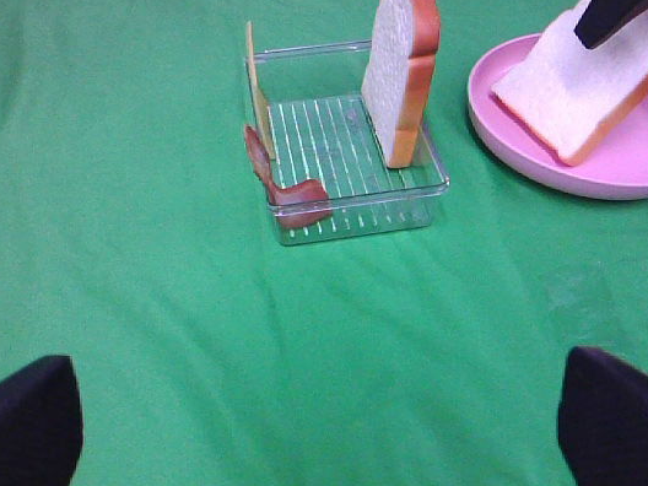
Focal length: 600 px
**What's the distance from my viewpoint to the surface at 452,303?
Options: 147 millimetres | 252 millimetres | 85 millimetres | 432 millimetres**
432 millimetres

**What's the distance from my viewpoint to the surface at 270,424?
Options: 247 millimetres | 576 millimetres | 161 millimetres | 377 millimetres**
377 millimetres

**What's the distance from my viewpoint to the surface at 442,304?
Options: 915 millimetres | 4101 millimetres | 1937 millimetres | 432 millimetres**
432 millimetres

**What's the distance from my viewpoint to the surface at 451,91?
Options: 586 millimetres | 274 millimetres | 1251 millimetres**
586 millimetres

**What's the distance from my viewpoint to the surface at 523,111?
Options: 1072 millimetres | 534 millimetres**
534 millimetres

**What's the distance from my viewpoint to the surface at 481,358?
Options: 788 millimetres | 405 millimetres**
405 millimetres

